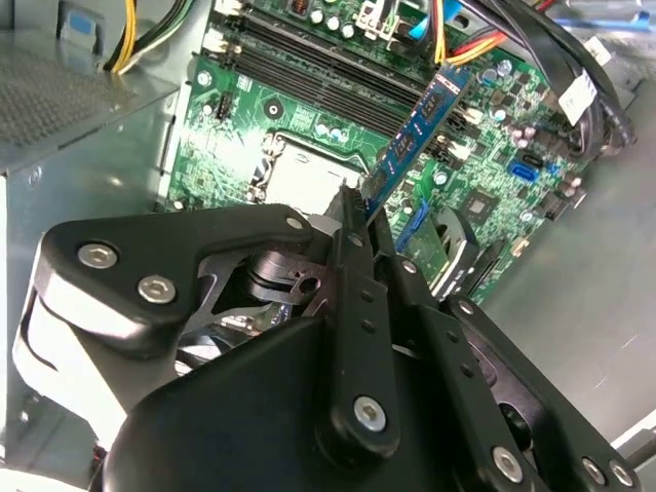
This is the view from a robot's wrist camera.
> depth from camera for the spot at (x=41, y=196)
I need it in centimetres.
14.2 cm
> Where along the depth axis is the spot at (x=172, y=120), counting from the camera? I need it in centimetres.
25.9 cm
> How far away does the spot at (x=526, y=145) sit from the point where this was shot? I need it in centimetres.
25.0 cm
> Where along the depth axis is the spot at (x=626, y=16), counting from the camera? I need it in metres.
0.136 m
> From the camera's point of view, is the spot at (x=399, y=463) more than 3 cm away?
yes
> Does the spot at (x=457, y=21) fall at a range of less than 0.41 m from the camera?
yes
